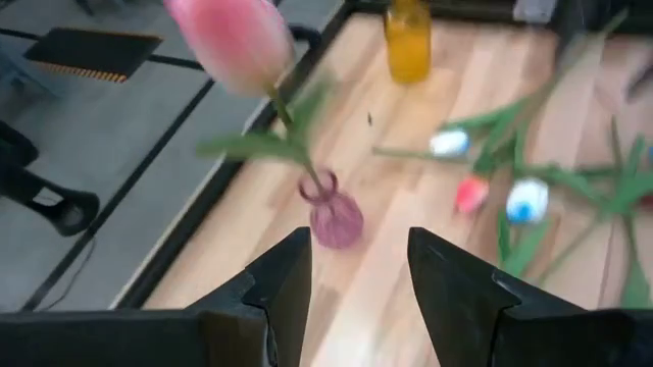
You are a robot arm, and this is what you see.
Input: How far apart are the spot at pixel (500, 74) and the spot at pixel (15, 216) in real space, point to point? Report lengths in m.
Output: Best guess: 2.503 metres.
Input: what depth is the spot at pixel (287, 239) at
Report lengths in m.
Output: 0.096 metres or so.
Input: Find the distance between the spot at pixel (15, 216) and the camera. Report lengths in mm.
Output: 1875 millimetres.
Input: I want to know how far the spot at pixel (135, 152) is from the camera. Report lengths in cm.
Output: Maybe 190.8 centimetres.
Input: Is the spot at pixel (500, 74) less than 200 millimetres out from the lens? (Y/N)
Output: N
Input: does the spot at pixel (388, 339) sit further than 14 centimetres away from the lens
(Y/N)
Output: Y
